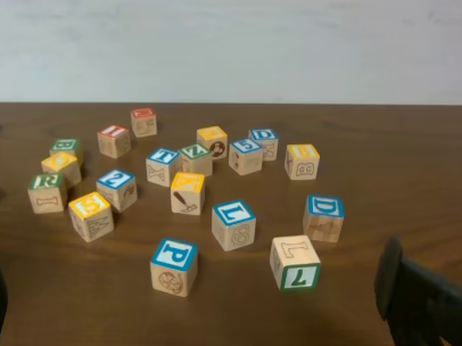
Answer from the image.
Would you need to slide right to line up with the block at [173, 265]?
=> no
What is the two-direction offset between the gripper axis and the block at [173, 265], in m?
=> You'd move 0.013 m left and 0.117 m down.
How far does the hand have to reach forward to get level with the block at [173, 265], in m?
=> Roughly 0.150 m ahead of the tips.
